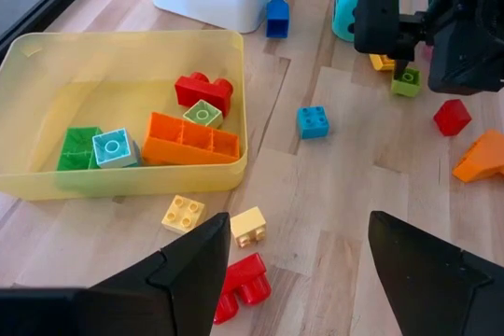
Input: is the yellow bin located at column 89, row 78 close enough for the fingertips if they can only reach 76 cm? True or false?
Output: True.
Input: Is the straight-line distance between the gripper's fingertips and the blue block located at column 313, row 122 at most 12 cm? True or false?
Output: False.
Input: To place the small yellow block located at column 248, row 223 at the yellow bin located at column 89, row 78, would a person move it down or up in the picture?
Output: up
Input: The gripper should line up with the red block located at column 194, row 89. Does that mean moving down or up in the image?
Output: up
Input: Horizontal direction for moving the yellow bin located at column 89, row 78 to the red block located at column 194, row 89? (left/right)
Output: right
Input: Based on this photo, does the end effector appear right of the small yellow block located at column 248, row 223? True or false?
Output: True.
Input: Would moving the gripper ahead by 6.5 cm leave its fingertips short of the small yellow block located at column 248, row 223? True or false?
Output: True.
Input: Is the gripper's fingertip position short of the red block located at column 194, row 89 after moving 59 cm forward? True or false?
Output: False.
